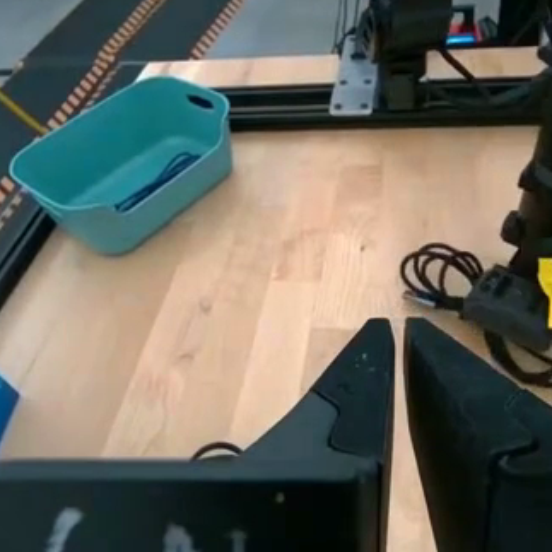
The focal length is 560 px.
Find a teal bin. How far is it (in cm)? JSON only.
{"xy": [91, 170], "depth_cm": 60.8}
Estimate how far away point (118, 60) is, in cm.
266.2
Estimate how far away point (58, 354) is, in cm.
47.1
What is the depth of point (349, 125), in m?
0.649
